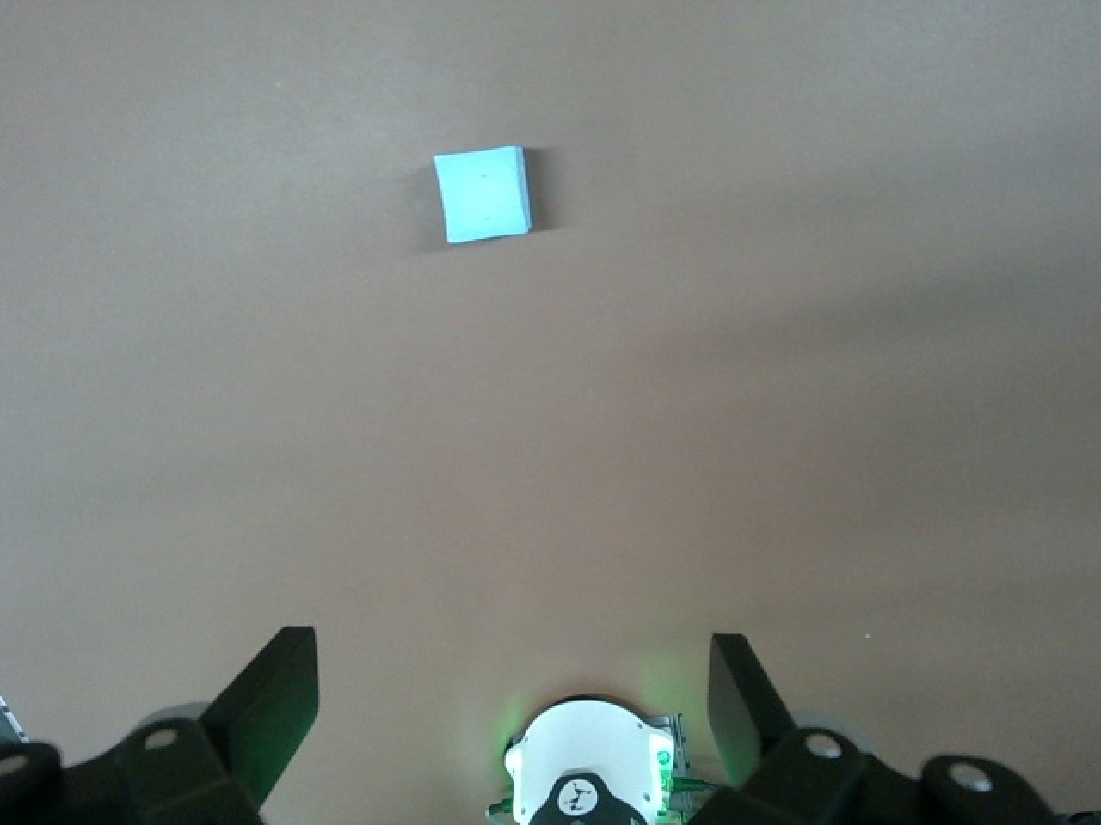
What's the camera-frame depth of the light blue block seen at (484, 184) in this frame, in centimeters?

47.6 cm

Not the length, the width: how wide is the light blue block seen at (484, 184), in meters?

0.061 m

